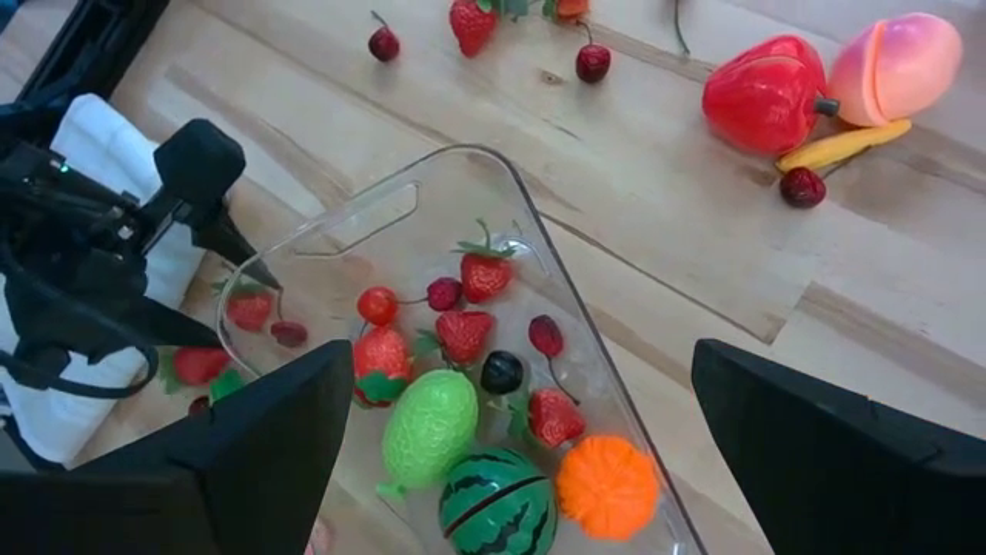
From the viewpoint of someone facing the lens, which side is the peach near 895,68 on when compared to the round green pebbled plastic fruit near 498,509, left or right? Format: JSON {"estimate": "left"}
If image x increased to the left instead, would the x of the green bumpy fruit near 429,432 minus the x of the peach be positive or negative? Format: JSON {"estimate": "positive"}
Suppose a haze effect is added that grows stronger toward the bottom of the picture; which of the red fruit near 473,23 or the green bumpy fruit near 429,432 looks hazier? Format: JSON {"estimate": "the green bumpy fruit"}
